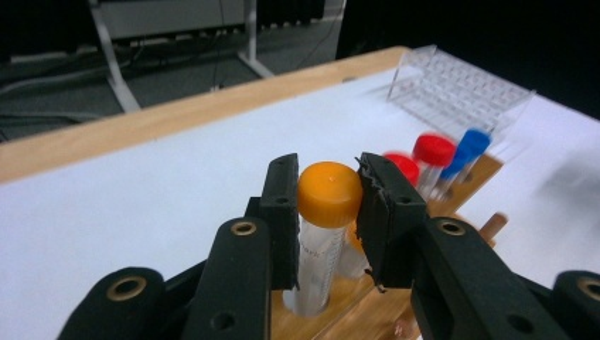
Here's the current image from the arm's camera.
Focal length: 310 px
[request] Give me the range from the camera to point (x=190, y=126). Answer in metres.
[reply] ~0.402 m
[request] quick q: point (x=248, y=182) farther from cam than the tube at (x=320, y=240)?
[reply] yes
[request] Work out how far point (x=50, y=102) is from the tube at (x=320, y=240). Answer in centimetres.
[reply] ~177.4 cm
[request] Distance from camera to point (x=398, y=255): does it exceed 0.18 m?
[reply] no
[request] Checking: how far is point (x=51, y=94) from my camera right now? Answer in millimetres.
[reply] ~1451 mm
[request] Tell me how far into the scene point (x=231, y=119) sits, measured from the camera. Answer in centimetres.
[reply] ~39.1 cm
